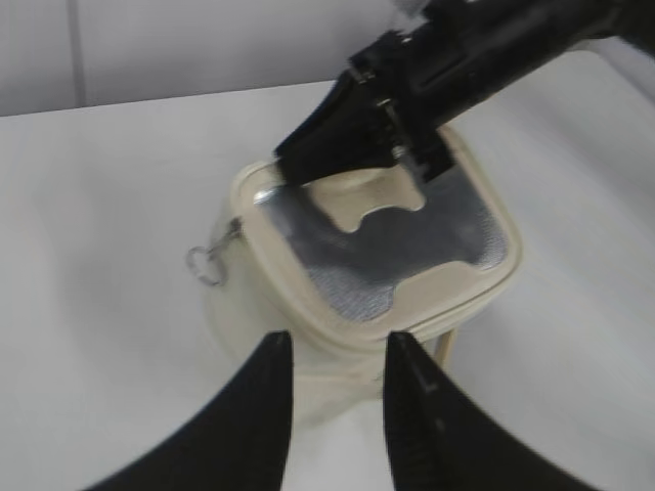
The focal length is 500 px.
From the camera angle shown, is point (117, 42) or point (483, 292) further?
point (117, 42)

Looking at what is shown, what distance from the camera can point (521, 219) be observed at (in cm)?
57.2

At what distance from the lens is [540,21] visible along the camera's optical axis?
276 mm

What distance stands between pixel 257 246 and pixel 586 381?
0.348 metres

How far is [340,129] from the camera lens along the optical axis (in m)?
0.305

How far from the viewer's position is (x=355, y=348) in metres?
0.266

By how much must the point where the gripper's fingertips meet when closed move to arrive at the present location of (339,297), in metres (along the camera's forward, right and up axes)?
(0.162, 0.004, -0.003)

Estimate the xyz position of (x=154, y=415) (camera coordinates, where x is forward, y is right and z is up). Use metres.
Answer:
(0.354, -0.121, -0.131)

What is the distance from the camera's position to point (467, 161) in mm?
381

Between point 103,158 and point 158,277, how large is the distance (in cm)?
14.8

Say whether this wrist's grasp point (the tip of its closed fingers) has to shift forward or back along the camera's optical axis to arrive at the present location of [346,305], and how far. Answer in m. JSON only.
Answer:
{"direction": "forward", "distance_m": 0.160}

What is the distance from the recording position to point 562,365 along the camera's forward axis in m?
0.463

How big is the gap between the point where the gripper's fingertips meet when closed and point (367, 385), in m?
0.213

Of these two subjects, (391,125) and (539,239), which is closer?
(391,125)

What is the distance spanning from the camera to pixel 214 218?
0.474 m

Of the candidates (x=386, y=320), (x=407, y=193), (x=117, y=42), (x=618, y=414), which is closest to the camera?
(x=386, y=320)

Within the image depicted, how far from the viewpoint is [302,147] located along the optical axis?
31.4cm

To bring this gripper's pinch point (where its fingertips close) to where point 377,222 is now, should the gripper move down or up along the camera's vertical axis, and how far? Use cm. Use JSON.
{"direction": "up", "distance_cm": 3.9}

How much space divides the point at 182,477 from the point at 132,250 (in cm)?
39.7

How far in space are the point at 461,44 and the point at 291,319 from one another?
0.582 feet

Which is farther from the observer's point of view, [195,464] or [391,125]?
[391,125]

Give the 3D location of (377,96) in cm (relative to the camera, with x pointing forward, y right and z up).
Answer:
(29.3, 2.9, 7.7)

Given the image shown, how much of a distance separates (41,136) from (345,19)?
0.396m

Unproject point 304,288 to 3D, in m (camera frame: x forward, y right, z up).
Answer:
(0.278, -0.013, -0.033)

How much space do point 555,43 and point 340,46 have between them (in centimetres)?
45.3

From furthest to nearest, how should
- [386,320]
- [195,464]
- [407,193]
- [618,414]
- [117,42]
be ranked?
[117,42] → [618,414] → [407,193] → [386,320] → [195,464]

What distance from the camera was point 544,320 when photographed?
0.491 m
